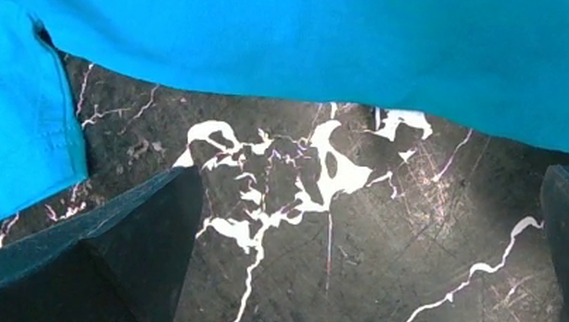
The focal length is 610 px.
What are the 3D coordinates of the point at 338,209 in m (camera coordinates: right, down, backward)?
(0.021, 0.018, -0.232)

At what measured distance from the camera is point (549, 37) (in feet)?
0.587

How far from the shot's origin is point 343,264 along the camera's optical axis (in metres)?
0.236

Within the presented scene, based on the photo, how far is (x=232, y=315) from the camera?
261 millimetres

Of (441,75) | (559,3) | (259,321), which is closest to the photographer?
(559,3)

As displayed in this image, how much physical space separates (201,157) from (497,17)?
0.126m

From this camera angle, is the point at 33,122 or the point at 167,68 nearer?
the point at 167,68

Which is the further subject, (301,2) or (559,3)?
(301,2)

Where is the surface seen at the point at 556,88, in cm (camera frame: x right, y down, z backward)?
(8.4, -2.2, -17.8)

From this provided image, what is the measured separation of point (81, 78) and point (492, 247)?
0.577 ft

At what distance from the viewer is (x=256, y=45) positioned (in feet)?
0.741

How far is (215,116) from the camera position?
0.242m

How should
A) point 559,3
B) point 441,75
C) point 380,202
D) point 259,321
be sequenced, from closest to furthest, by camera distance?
point 559,3
point 441,75
point 380,202
point 259,321

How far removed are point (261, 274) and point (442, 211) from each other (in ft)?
0.256

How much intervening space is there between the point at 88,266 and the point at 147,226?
0.022 meters

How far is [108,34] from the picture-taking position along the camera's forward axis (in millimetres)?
249

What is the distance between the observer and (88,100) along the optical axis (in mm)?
263

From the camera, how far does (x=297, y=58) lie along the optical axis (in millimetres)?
221

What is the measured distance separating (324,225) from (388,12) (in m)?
0.084

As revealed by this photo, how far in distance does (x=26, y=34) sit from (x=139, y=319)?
0.182 m

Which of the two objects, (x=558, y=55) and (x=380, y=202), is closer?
(x=558, y=55)

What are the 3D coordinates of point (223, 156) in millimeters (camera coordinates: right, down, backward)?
(-23, -2, -245)

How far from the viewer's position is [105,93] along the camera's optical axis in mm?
260
